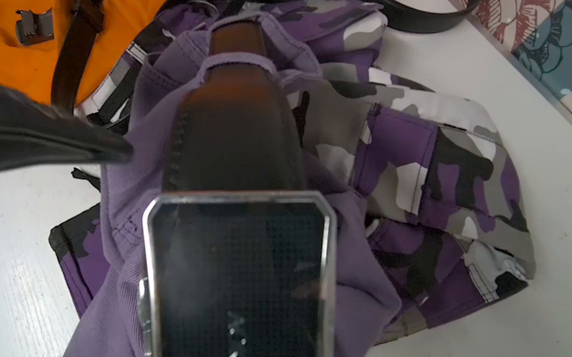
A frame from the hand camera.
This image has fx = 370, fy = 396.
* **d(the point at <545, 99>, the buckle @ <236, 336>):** 57.9 cm
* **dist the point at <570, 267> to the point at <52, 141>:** 50.9 cm
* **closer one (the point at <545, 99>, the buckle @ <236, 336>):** the buckle @ <236, 336>
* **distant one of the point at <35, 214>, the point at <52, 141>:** the point at <35, 214>
